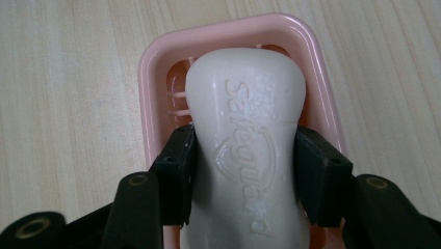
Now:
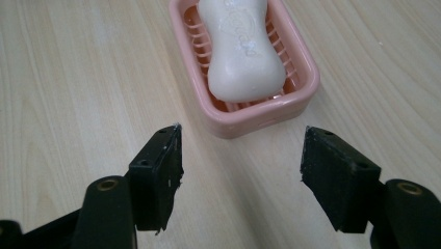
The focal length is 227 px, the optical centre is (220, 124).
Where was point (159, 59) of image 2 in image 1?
[132, 127]
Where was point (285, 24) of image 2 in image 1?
[333, 135]
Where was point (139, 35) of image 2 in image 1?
[110, 81]
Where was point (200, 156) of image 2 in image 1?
out of view
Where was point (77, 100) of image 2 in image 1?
[15, 170]
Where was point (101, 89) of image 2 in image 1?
[48, 161]
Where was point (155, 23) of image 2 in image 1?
[134, 63]
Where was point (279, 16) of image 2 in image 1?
[325, 116]
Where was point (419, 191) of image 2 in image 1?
on the gripper
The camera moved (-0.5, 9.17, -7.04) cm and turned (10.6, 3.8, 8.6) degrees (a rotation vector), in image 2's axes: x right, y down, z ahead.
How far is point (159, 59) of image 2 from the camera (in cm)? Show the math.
Same point in image 1: (132, 127)
Lens distortion: small
With the camera's turn undone = (132, 127) rotated by (-10.6, -3.8, -8.6) degrees = (116, 185)
Shift in y = 185 - 59 = 126 px
Pixels from centre = 185 - 124 = 61 px
Depth = (focal length · move down - pixels from centre · move ahead) / shift = (227 · 9.17 - 61 · (-7.04)) / 126 = (2081.59 - (-429.44)) / 126 = 2511.03 / 126 = 19.9 cm
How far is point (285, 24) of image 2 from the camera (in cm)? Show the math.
Same point in image 1: (333, 135)
Lens distortion: small
With the camera's turn undone = (333, 135) rotated by (-10.6, -3.8, -8.6) degrees = (320, 161)
Shift in y = 161 - 24 = 137 px
Pixels from centre = 161 - 124 = 37 px
Depth = (focal length · move down - pixels from centre · move ahead) / shift = (227 · 9.17 - 37 · (-7.04)) / 137 = (2081.59 - (-260.48)) / 137 = 2342.07 / 137 = 17.1 cm
